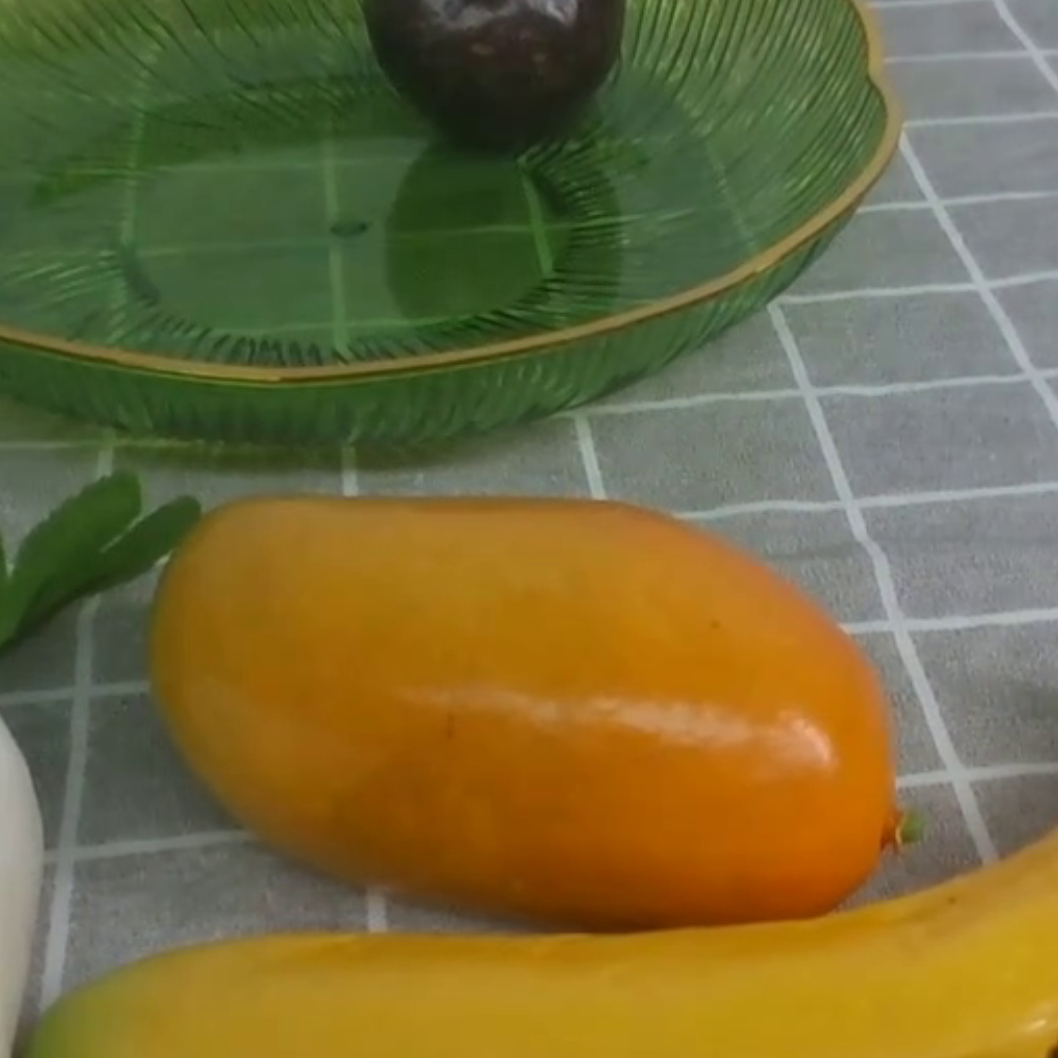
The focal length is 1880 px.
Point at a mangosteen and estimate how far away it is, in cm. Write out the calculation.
Pixel: (500, 36)
Edge pixels: (378, 60), (615, 60)
Apparent span = 615 - 378 = 237 px
Physical span ≈ 5.6 cm
Distance = focal length × physical span / apparent span = 1880 × 5.6 / 237 = 44.4 cm
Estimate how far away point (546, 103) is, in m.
0.452
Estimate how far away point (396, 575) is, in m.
0.270
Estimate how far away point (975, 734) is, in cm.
32.0
